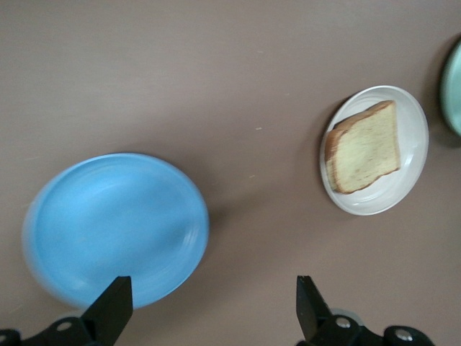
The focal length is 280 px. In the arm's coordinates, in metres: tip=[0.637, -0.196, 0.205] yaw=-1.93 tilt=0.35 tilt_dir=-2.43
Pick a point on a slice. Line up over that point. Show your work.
Slice: at (362, 153)
Where the gripper would land: (175, 188)
Gap right in the picture: about 0.271 m
Gap up in the picture: about 0.029 m
Picture right, in the arm's axes = (cos(yaw), sin(yaw)) = (cos(-1.93), sin(-1.93)) = (-0.352, -0.936)
Picture up, in the arm's axes = (-sin(yaw), cos(yaw)) = (0.936, -0.352)
Move = gap right * picture right + gap up * picture up = 0.271 * (-0.352, -0.936) + 0.029 * (0.936, -0.352) = (-0.068, -0.264) m
Target = tip + move = (0.637, -0.196) + (-0.068, -0.264) = (0.569, -0.460) m
Distance to move = sqrt((-0.068)^2 + (-0.264)^2) = 0.273 m
Already lined up (within 0.02 m)? 0.273 >= 0.02, so no
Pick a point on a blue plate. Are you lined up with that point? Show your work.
Blue plate: at (119, 214)
Where the gripper would land: (175, 188)
Gap right in the picture: about -0.070 m
Gap up in the picture: about -0.027 m
Picture right, in the arm's axes = (cos(yaw), sin(yaw)) = (cos(-1.93), sin(-1.93)) = (-0.352, -0.936)
Picture up, in the arm's axes = (-sin(yaw), cos(yaw)) = (0.936, -0.352)
Move = gap right * picture right + gap up * picture up = -0.070 * (-0.352, -0.936) + (-0.027) * (0.936, -0.352) = (-0.001, 0.075) m
Target = tip + move = (0.637, -0.196) + (-0.001, 0.075) = (0.636, -0.121) m
Distance to move = sqrt((-0.001)^2 + 0.075^2) = 0.075 m
Lined up (within 0.02 m)? 0.075 >= 0.02, so no
